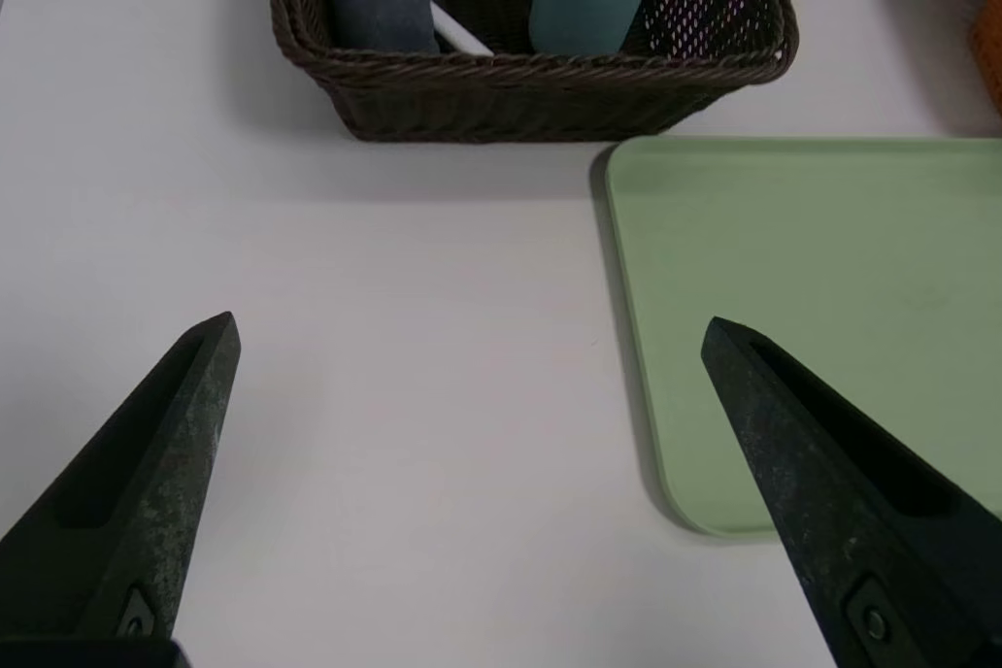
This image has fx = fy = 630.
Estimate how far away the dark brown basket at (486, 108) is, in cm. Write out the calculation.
Physical span ≈ 26.4 cm
Edge pixels: (306, 71), (784, 71)
Span in pixels = 784 - 306 = 478 px
Distance = focal length × physical span / span in pixels = 630 × 26.4 / 478 = 34.8 cm
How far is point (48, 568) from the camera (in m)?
0.07
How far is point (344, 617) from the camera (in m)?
0.31
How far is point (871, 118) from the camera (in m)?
0.47
